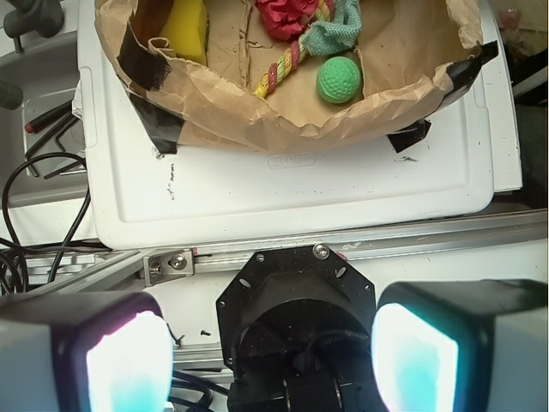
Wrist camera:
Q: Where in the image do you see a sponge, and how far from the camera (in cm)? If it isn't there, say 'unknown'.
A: (188, 29), 24.6 centimetres
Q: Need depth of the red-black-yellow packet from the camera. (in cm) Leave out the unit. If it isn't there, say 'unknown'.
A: unknown
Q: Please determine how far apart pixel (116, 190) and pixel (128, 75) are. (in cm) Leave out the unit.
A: 14.8
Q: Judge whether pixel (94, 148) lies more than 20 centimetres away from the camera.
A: yes
